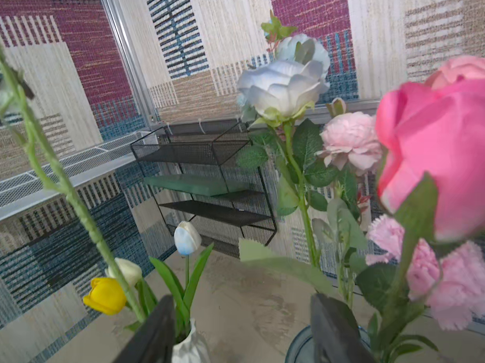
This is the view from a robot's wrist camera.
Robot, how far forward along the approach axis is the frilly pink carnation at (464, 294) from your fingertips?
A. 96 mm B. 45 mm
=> B. 45 mm
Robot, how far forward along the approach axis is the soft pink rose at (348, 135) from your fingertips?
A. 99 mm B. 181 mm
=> B. 181 mm
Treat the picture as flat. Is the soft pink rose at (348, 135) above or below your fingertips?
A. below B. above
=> B. above
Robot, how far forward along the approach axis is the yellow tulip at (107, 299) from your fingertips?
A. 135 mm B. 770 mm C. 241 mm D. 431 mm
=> A. 135 mm
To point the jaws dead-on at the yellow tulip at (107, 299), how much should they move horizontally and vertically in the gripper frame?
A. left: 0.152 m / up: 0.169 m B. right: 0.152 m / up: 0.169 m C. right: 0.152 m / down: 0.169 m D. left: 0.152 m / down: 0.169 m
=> D. left: 0.152 m / down: 0.169 m
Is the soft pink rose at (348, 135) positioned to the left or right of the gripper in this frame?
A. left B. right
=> B. right
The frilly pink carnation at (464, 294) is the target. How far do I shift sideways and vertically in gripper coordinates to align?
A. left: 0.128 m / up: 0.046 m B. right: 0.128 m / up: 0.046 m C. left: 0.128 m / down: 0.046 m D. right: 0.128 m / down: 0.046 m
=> D. right: 0.128 m / down: 0.046 m
